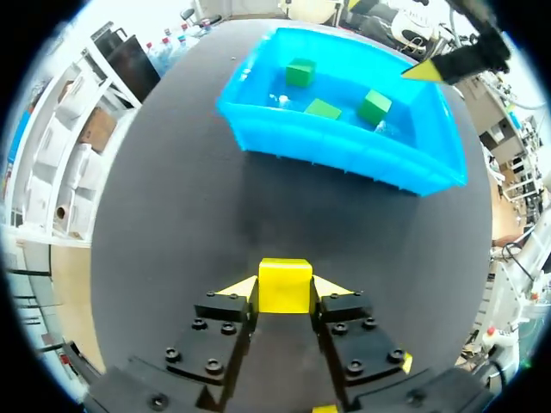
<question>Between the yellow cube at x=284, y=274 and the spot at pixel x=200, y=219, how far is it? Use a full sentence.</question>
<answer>Between the spot at pixel x=200, y=219 and the yellow cube at x=284, y=274, the distance is 10.9 cm.</answer>
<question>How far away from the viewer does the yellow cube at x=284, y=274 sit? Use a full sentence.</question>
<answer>The yellow cube at x=284, y=274 appears at a camera distance of 10.4 cm.</answer>
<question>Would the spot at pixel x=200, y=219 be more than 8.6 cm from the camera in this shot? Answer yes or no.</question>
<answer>Yes</answer>
